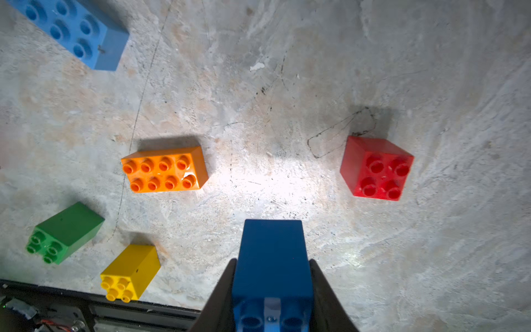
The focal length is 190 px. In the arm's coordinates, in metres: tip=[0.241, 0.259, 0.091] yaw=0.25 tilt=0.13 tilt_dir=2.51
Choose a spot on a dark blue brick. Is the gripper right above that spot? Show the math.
Dark blue brick: pixel (271, 246)
Going straight down, the gripper lands at: (271, 270)
Gap right in the image ≈ 0.000 m
Gap up in the image ≈ 0.016 m
Image right, in the arm's axes = (cos(yaw), sin(yaw)) = (cos(0.25), sin(0.25)) = (0.969, 0.247)
Image up, in the arm's axes = (-sin(yaw), cos(yaw)) = (-0.247, 0.969)
Move = gap right × image right + gap up × image up = 0.000 × (0.969, 0.247) + 0.016 × (-0.247, 0.969) = (-0.004, 0.016) m
Target = tip + move = (0.241, 0.259) + (-0.004, 0.016) = (0.237, 0.275) m
Distance to move = √((-0.004)² + 0.016²) = 0.016 m
Lined up (within 0.02 m)? 0.016 < 0.02, so yes
